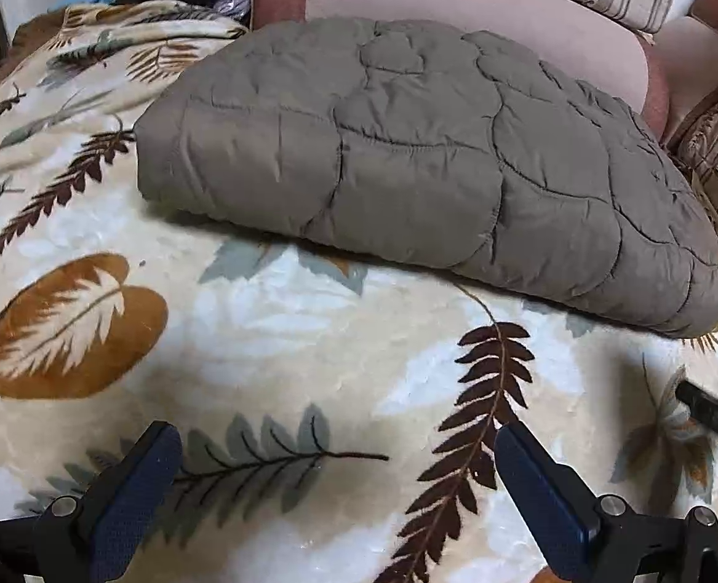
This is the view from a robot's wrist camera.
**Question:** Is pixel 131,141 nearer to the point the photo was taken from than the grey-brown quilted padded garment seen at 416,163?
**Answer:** nope

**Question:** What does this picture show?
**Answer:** A folded grey-brown quilted item lies on a cream blanket with a leaf pattern, seen from above a gripper's two jaws.

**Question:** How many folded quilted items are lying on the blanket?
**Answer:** There is one.

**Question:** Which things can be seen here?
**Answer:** There is a grey-brown quilted item, a leaf-patterned blanket, pink upholstery or cushions behind, and two dark gripper jaws.

